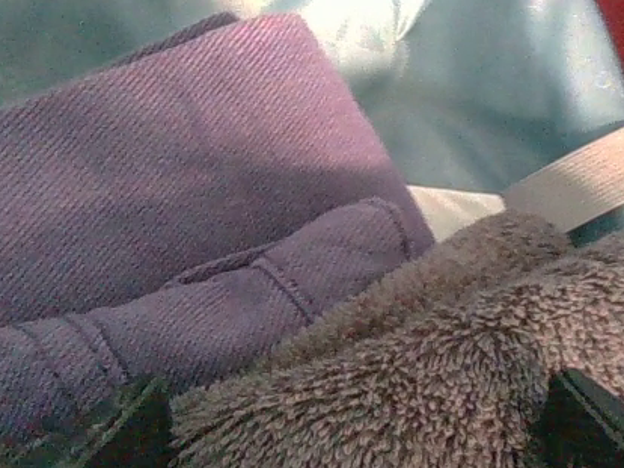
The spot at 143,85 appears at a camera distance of 13.2 cm.
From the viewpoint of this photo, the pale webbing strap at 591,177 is 19.5 cm away.
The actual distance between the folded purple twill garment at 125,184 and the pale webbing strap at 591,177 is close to 15.2 cm.
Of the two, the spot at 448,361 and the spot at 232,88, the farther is the spot at 232,88.
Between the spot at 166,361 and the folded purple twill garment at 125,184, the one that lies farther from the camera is the folded purple twill garment at 125,184.
